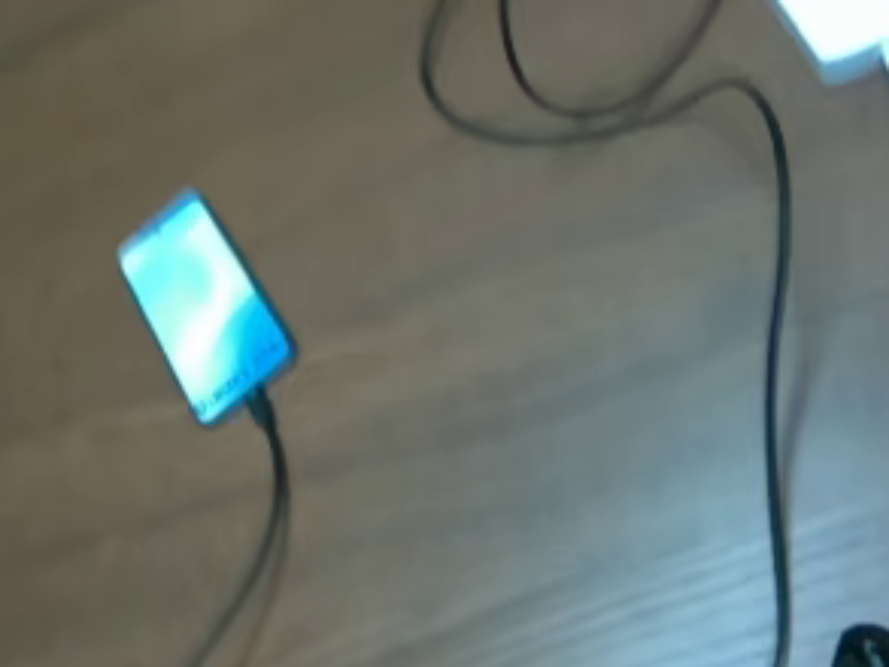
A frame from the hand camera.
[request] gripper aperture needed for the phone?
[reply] 0.075 metres
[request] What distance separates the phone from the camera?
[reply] 0.619 metres
